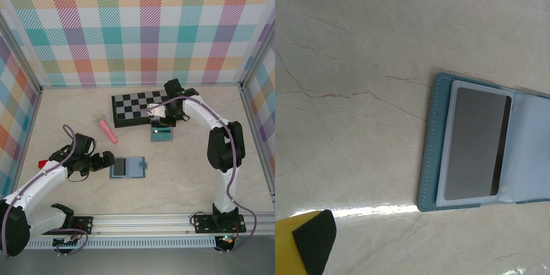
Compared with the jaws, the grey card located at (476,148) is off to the right.
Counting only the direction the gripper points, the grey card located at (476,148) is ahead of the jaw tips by eighty-seven millimetres.
